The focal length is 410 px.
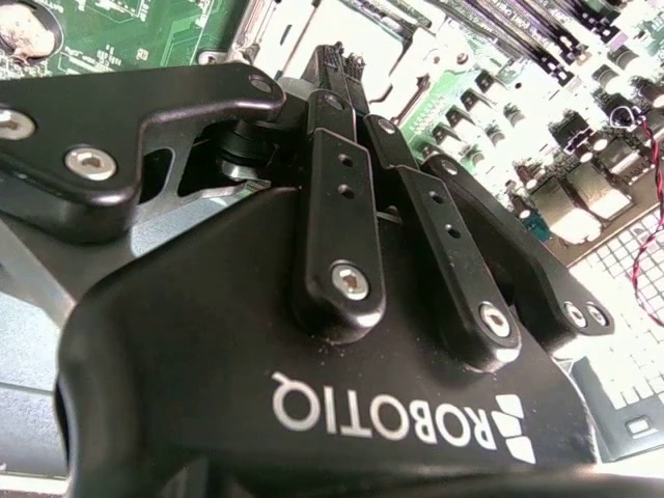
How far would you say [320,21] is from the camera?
15.6 centimetres

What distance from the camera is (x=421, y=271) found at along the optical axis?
8.8 cm

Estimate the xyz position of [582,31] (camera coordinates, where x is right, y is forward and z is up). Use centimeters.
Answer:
(10.1, 16.2, 8.6)

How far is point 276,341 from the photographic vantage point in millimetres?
64

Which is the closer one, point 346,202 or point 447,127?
point 346,202

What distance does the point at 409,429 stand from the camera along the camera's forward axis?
6.3 centimetres

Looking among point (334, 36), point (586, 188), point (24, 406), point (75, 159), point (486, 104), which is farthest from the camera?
point (586, 188)

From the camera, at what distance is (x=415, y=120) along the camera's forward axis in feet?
0.641

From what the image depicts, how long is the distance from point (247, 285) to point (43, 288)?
3.5cm

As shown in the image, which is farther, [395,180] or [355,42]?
[355,42]

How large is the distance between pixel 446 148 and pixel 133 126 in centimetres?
15.5

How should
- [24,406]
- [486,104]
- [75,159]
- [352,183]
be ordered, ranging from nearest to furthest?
[75,159] < [352,183] < [24,406] < [486,104]

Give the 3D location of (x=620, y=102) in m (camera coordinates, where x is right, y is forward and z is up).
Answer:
(0.137, 0.192, 0.068)

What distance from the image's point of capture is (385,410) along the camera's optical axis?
0.063 meters

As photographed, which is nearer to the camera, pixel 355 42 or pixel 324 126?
pixel 324 126

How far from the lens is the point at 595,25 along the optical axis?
0.159 meters

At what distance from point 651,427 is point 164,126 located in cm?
21.3

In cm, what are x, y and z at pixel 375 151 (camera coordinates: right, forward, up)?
(1.3, 11.8, 2.7)

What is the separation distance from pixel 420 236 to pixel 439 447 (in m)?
0.044

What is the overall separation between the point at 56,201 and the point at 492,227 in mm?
99

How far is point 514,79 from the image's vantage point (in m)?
0.183

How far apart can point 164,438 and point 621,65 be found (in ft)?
0.715

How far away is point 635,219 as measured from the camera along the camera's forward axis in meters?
0.203
